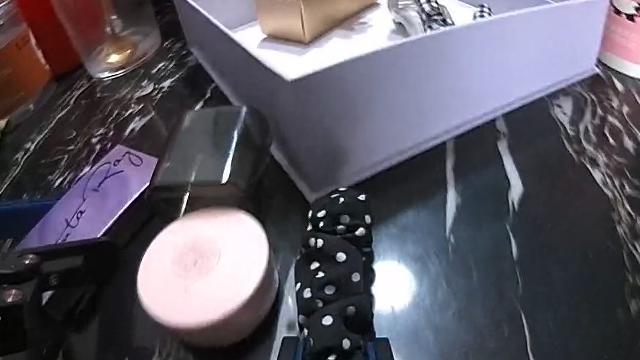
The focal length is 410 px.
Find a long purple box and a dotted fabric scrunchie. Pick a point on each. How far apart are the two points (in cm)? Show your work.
Long purple box: pixel (356, 102), depth ≈ 15.1 cm
Dotted fabric scrunchie: pixel (334, 268), depth ≈ 13.5 cm
Difference across the image ≈ 6.2 cm
Depth difference = 15.1 - 13.5 = 1.6 cm
Total distance = sqrt(difference across the image^2 + depth difference^2) = sqrt(6.2^2 + 1.6^2) = 6.4 cm
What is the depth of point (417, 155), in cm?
18.7
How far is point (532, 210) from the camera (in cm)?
16.0
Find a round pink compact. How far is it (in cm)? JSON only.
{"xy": [208, 274], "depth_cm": 13.1}
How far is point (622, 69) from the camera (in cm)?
22.2
